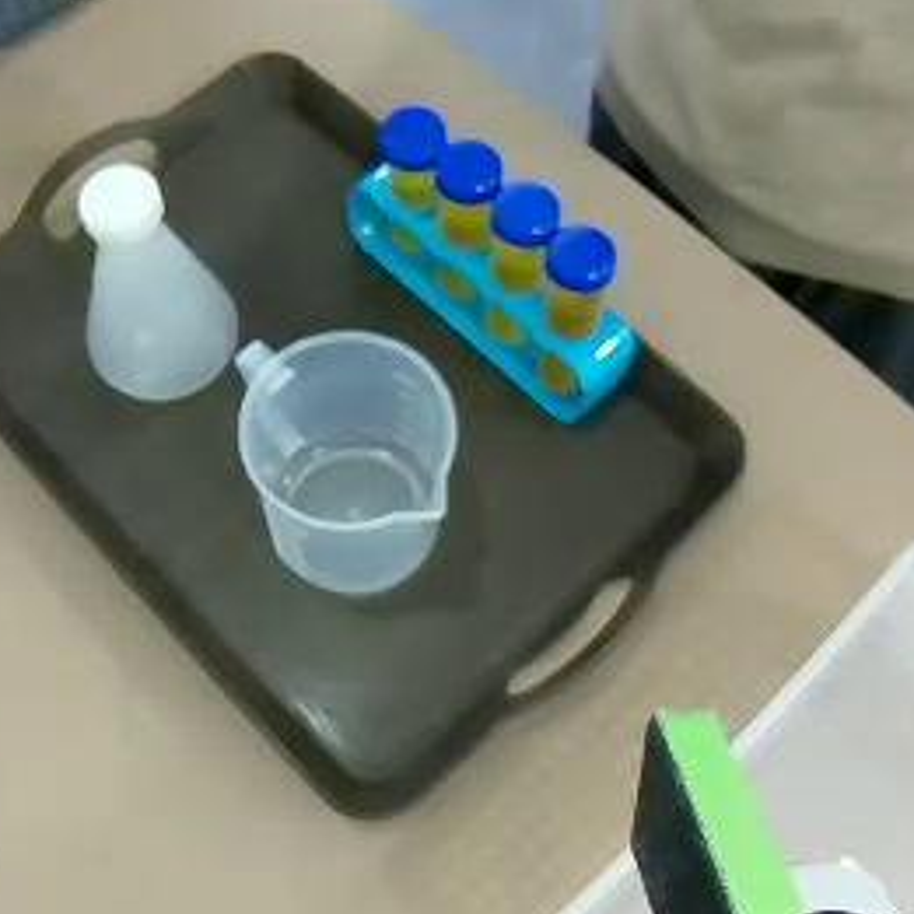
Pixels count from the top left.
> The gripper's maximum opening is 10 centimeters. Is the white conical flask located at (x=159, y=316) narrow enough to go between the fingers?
yes
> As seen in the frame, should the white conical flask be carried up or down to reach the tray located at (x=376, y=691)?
down
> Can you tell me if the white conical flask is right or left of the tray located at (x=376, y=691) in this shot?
left
